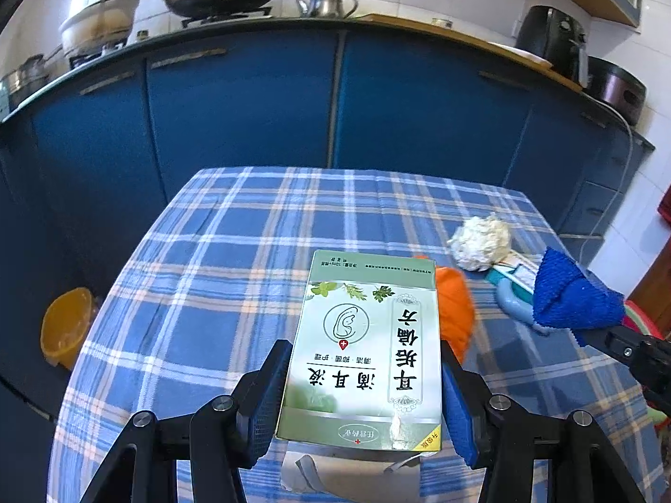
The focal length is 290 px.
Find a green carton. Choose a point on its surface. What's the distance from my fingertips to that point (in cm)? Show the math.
Where the fingertips would meet: at (363, 346), depth ≈ 13.1 cm
Green carton: at (365, 354), depth ≈ 10.2 cm
Forward = object depth − fingertip depth = 10.2 − 13.1 = -2.9 cm
Right of the fingertips ≈ 0.1 cm
Down from the fingertips ≈ -0.5 cm
Straight-line distance = √(forward² + right² + down²) = √((-2.9)² + 0.1² + (-0.5)²) = 2.9 cm
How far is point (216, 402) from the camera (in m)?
0.074
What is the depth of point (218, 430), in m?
0.063
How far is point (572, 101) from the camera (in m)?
0.537
